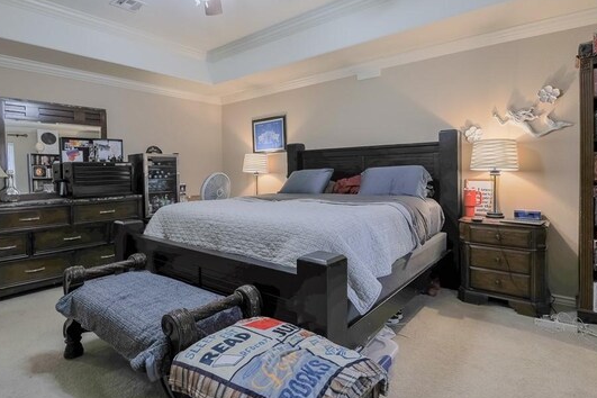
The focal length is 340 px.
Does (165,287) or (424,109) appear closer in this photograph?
(165,287)

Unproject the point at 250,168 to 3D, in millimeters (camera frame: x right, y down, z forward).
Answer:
(-652, -425, 4676)

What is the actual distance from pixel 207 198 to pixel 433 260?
2.30 meters

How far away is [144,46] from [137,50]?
0.10 m

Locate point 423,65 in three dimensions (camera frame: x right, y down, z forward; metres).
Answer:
(1.28, -1.36, 3.41)

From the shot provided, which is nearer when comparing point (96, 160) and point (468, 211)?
point (468, 211)

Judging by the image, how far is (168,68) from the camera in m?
4.14

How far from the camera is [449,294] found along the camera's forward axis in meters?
3.05

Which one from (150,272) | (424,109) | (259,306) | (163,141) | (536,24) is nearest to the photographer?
(259,306)

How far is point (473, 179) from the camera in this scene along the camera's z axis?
3174 mm

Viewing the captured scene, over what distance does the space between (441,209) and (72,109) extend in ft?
13.3

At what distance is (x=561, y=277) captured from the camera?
9.26ft

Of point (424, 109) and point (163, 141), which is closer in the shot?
point (424, 109)

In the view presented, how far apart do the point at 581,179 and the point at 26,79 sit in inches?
200

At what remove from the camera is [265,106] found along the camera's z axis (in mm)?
4867

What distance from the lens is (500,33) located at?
292 centimetres

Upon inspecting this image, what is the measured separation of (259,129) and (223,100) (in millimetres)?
982

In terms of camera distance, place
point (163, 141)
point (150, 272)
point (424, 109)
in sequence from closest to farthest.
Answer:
point (150, 272) < point (424, 109) < point (163, 141)

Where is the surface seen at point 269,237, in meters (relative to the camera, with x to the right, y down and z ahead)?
(-0.16, 0.21, 1.87)

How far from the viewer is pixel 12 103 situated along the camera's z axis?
11.5ft

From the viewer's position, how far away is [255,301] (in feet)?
5.52

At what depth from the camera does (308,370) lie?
114 cm

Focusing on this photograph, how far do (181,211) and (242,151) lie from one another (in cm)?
294
